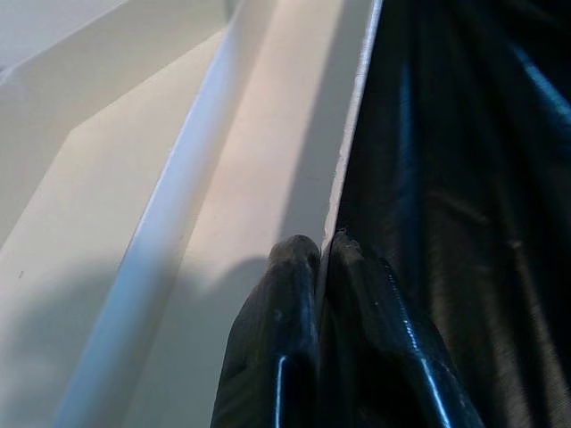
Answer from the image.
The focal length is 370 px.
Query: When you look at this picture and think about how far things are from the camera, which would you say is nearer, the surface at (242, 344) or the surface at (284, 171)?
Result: the surface at (242, 344)
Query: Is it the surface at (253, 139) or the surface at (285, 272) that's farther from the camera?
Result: the surface at (253, 139)
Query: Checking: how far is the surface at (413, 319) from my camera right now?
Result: approximately 6.3 centimeters
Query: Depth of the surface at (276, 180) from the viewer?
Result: approximately 14.3 centimeters
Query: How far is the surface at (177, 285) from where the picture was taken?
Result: approximately 12.5 centimeters
